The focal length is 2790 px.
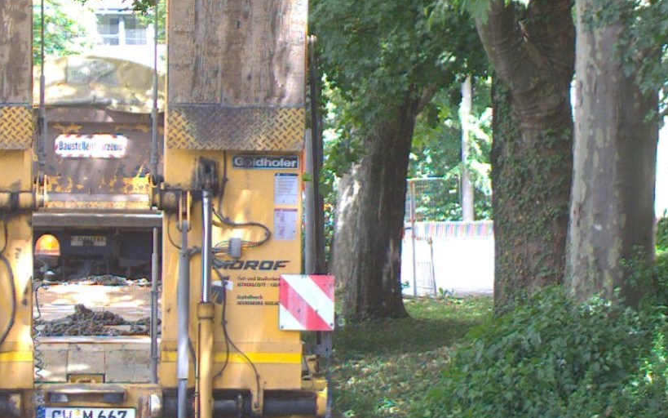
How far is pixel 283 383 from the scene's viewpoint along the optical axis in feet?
46.1

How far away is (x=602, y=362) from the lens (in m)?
16.8

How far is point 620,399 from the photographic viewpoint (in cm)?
1662

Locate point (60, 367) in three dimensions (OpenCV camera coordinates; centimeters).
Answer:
(-142, 82, 1450)

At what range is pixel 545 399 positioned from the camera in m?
16.9

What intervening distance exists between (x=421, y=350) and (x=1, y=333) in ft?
44.9

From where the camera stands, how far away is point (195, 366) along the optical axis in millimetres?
13955

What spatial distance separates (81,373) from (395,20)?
10.3 m

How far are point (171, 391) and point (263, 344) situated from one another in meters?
0.54

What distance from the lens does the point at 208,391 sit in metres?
13.9

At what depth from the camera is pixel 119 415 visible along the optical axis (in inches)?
557

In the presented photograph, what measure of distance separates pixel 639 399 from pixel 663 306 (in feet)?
2.84

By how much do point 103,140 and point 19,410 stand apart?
1123 cm

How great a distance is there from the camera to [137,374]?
14.5 m

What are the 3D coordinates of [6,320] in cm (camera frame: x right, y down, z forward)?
(-162, 55, 1381)

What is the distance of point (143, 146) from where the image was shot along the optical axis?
82.1 ft

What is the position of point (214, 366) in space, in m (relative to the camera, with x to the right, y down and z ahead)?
(-0.60, 0.78, 13.98)
